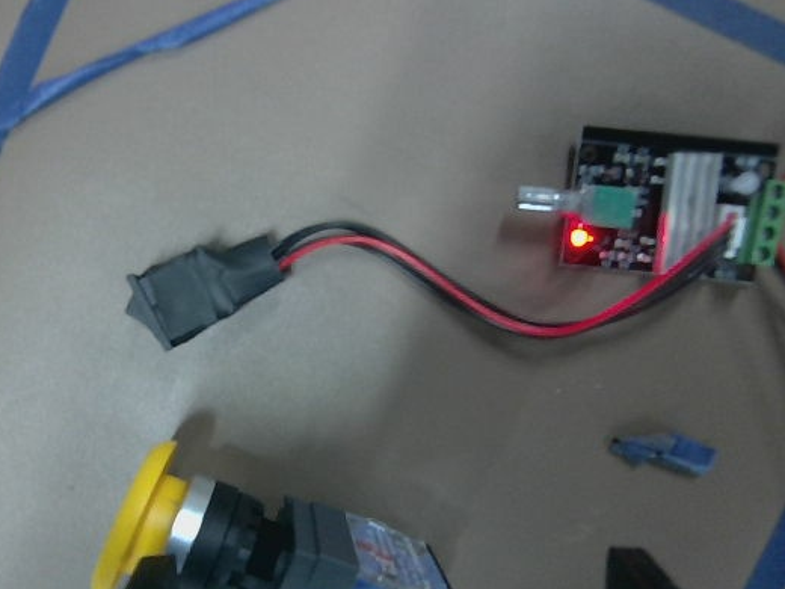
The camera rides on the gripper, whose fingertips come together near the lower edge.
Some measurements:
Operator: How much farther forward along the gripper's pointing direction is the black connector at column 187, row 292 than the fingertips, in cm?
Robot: About 2.0 centimetres
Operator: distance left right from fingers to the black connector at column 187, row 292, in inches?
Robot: 1.9 inches to the left
